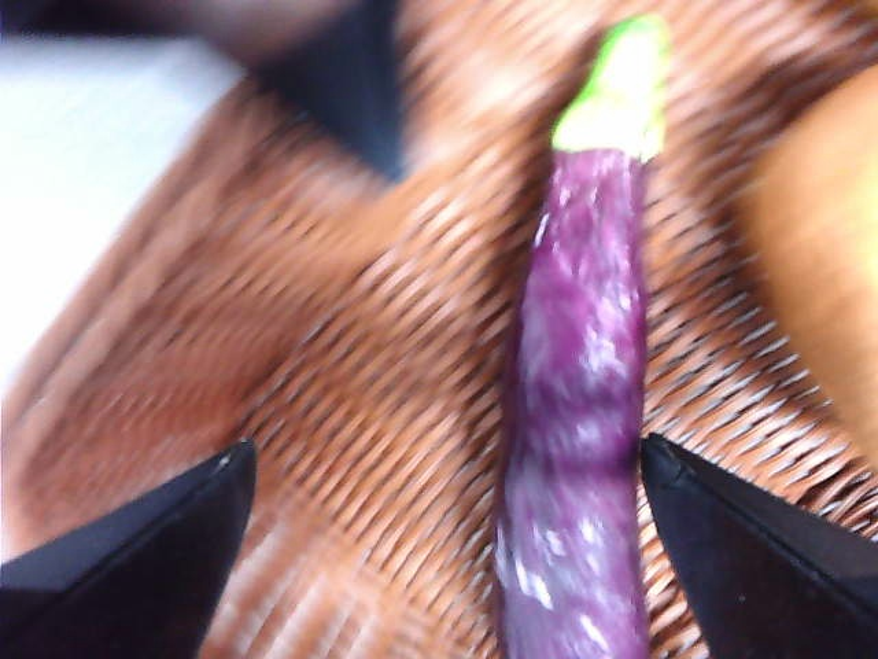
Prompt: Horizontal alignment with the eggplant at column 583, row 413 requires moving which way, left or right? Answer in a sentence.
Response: Relative to the end effector, the eggplant at column 583, row 413 falls on the right.

